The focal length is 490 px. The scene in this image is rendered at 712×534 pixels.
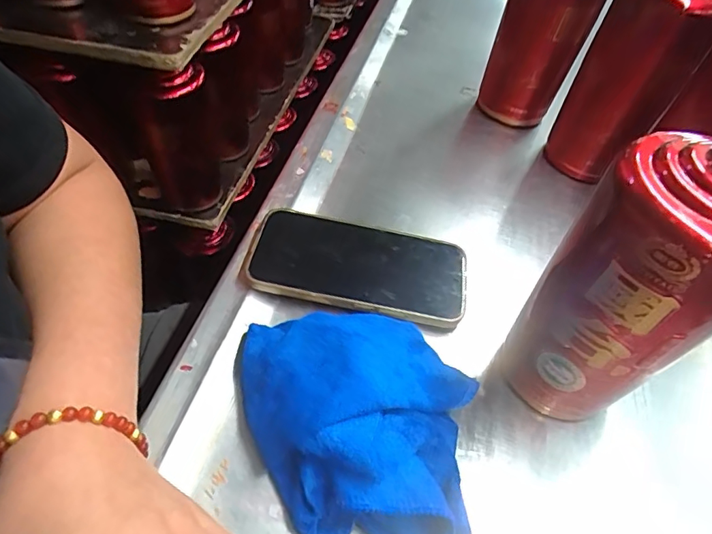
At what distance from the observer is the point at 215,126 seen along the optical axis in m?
0.62

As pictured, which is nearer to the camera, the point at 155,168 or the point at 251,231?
the point at 251,231

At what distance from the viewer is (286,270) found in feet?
1.14

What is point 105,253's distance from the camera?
294 millimetres

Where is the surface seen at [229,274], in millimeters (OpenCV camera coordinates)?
(-93, 6, 359)

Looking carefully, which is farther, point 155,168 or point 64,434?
point 155,168

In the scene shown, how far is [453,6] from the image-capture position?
3.225 feet

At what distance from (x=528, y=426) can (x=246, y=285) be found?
0.691 feet

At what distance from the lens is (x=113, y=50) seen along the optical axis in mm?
442

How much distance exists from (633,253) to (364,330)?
0.513ft

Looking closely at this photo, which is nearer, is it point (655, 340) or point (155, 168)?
point (655, 340)

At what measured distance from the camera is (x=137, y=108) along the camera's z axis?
51.9cm

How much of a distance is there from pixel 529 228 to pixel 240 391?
27.9 cm

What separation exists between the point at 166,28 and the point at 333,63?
501 millimetres

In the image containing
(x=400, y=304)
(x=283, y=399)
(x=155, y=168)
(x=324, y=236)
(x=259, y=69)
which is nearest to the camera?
(x=283, y=399)

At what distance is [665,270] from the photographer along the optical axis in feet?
0.65

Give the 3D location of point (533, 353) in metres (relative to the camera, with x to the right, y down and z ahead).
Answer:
(0.105, 0.052, 0.290)

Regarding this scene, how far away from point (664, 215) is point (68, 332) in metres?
0.27

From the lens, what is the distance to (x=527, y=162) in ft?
1.55

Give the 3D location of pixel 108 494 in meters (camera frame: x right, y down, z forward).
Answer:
(-0.092, 0.085, 0.184)

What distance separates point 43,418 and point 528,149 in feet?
1.47

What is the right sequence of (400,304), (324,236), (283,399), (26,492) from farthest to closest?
(324,236), (400,304), (283,399), (26,492)

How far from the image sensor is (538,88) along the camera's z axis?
0.48 m
